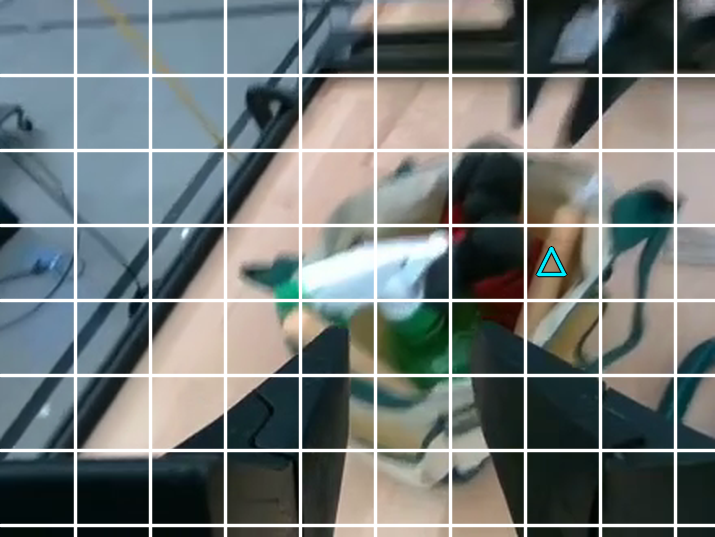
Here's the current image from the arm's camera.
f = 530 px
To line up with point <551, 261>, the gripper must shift right.
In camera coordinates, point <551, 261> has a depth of 11.1 inches.
